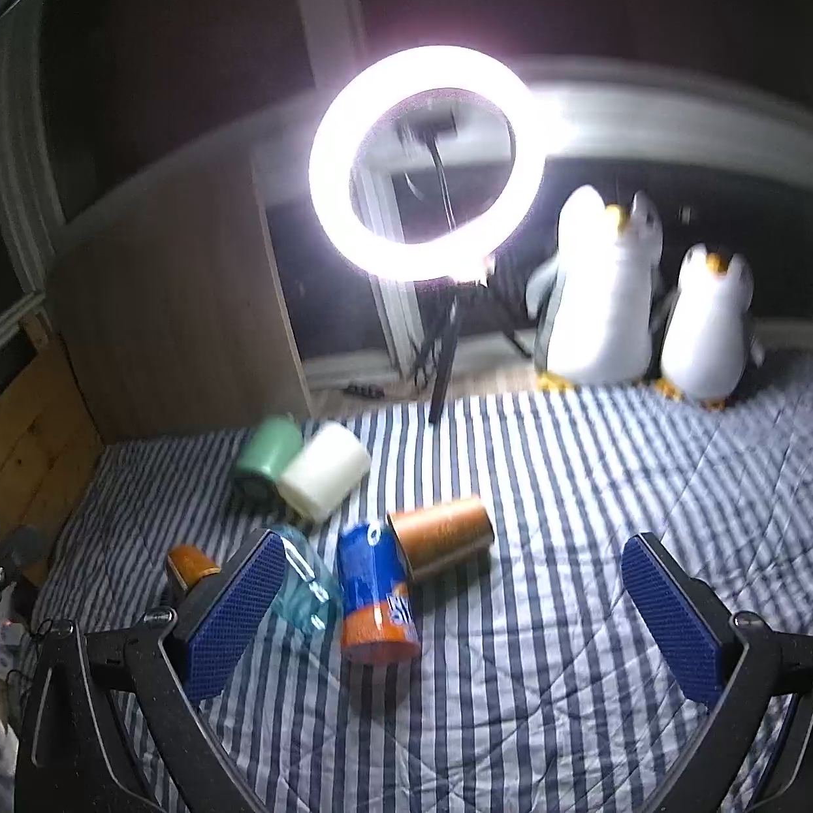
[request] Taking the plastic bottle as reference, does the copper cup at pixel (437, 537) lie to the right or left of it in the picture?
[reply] right
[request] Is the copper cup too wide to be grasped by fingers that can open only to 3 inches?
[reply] no
